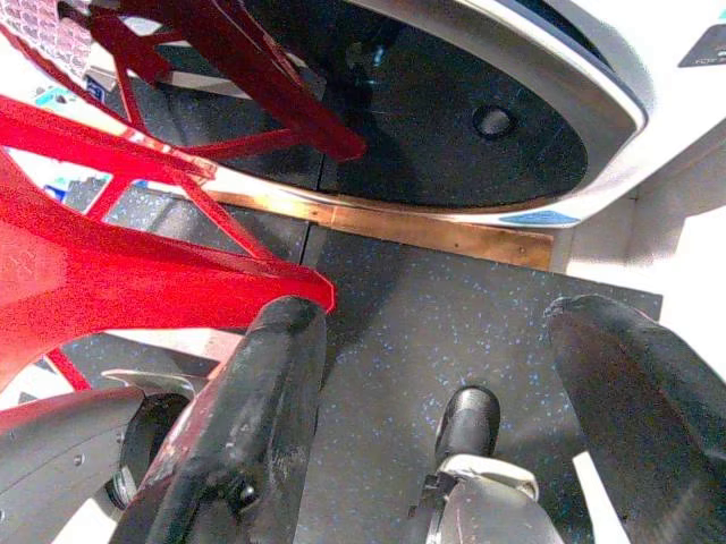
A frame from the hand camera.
<question>Give the depth of the red stool at x=103, y=261 relative to the camera. Measure in centimeters.</question>
<answer>The depth is 33.5 cm.</answer>
<question>What distance is the dark speckled floor at x=397, y=295 from the camera at? Measure in centimeters.</question>
<answer>Approximately 64.4 cm.</answer>
<question>Order the surface at x=225, y=291 and the surface at x=103, y=132 by distance to the camera: which is closest?</question>
<answer>Looks like the surface at x=225, y=291.</answer>
<question>Of the surface at x=331, y=253 and the surface at x=508, y=526, which sits deeper in the scene?</question>
<answer>The surface at x=331, y=253 is further away.</answer>
<question>Checking: how far is the surface at x=242, y=243 from my camera right now? Measure in centimeters.</question>
<answer>Looks like 62.2 cm.</answer>
<question>is the surface at x=598, y=434 closer than 10 cm to the camera
Answer yes or no.</question>
<answer>yes</answer>
<question>What's the distance from my viewpoint to the surface at x=605, y=78? Measure in centimeters.</question>
<answer>I'd estimate 19.2 cm.</answer>
